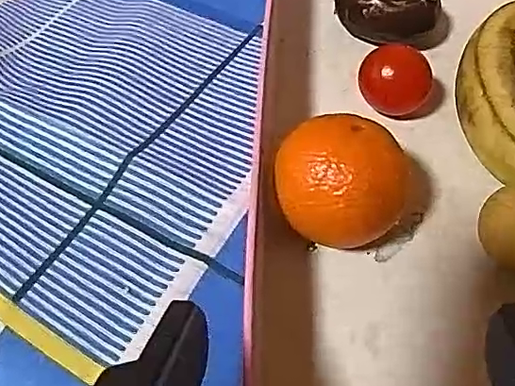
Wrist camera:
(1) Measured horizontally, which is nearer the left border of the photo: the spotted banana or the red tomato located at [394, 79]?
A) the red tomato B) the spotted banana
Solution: A
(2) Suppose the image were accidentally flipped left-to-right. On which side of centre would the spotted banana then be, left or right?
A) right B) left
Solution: B
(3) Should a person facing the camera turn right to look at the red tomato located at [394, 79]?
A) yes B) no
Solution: B
